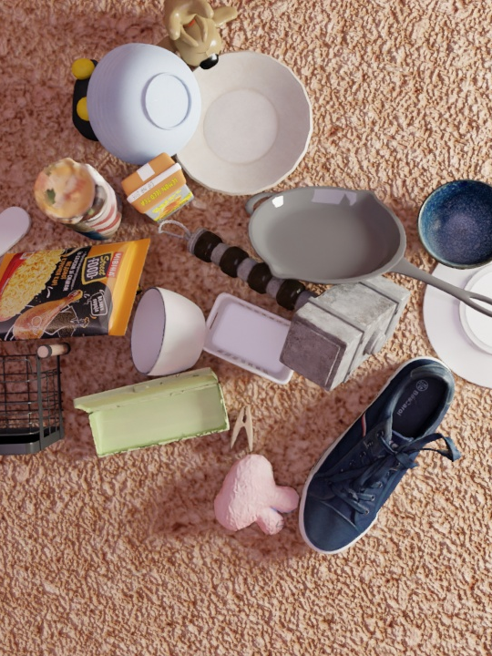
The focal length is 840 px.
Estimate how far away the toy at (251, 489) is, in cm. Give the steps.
Edges: (268, 460), (221, 525)
True size ~ 10.6 cm
Size in pixels = sqrt((268 - 221)**2 + (525 - 460)**2) = 80 px
Distance from the camera = focal length * true size / size in pixels = 840 * 10.6 / 80 = 111.3 cm
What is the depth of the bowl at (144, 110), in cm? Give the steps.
Edges: (141, 43), (141, 164)
True size ~ 14.9 cm
Size in pixels = 164 - 43 = 121 px
Distance from the camera = focal length * true size / size in pixels = 840 * 14.9 / 121 = 103.4 cm
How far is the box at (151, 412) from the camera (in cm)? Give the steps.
Edges: (90, 427), (223, 397)
True size ~ 18.2 cm
Size in pixels = sqrt((223 - 90)**2 + (427 - 397)**2) = 136 px
Distance from the camera = focal length * true size / size in pixels = 840 * 18.2 / 136 = 112.4 cm
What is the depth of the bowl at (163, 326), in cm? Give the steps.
Edges: (160, 287), (160, 376)
True size ~ 11.5 cm
Size in pixels = 376 - 287 = 89 px
Distance from the camera = focal length * true size / size in pixels = 840 * 11.5 / 89 = 108.5 cm
